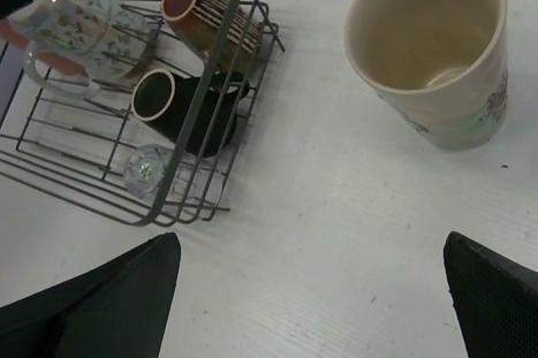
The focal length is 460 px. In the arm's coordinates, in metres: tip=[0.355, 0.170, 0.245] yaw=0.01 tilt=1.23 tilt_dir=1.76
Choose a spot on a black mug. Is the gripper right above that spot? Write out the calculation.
Black mug: at (161, 94)
Where the gripper would land: (444, 282)
Offset right in the image: about -0.201 m
Offset up in the image: about 0.156 m
Image right, in the arm's axes = (cos(yaw), sin(yaw)) = (cos(0.01), sin(0.01)) = (1.000, 0.010)
Image up, in the arm's axes = (-sin(yaw), cos(yaw)) = (-0.010, 1.000)
Move = offset right * image right + offset up * image up = -0.201 * (1.000, 0.010) + 0.156 * (-0.010, 1.000) = (-0.203, 0.154) m
Target = tip + move = (0.355, 0.170) + (-0.203, 0.154) = (0.152, 0.324) m
Length of the move = sqrt((-0.203)^2 + 0.154^2) = 0.255 m
Lined up (within 0.02 m)? 0.255 >= 0.02, so no
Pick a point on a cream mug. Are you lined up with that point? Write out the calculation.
Cream mug: at (425, 25)
Where the gripper would land: (444, 282)
Offset right in the image: about 0.018 m (measured in the arm's xy plane; from this camera angle, the point appears left of the landing spot)
Offset up in the image: about 0.169 m
Image right, in the arm's axes = (cos(yaw), sin(yaw)) = (cos(0.01), sin(0.01)) = (1.000, 0.010)
Image up, in the arm's axes = (-sin(yaw), cos(yaw)) = (-0.010, 1.000)
Move = offset right * image right + offset up * image up = 0.018 * (1.000, 0.010) + 0.169 * (-0.010, 1.000) = (0.016, 0.169) m
Target = tip + move = (0.355, 0.170) + (0.016, 0.169) = (0.371, 0.339) m
Length of the move = sqrt(0.016^2 + 0.169^2) = 0.170 m
Lined up (within 0.02 m)? 0.170 >= 0.02, so no
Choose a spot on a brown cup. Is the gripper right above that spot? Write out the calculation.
Brown cup: at (192, 8)
Where the gripper would land: (444, 282)
Offset right in the image: about -0.166 m
Offset up in the image: about 0.224 m
Image right, in the arm's axes = (cos(yaw), sin(yaw)) = (cos(0.01), sin(0.01)) = (1.000, 0.010)
Image up, in the arm's axes = (-sin(yaw), cos(yaw)) = (-0.010, 1.000)
Move = offset right * image right + offset up * image up = -0.166 * (1.000, 0.010) + 0.224 * (-0.010, 1.000) = (-0.168, 0.222) m
Target = tip + move = (0.355, 0.170) + (-0.168, 0.222) = (0.187, 0.392) m
Length of the move = sqrt((-0.168)^2 + 0.222^2) = 0.278 m
Lined up (within 0.02 m)? 0.278 >= 0.02, so no
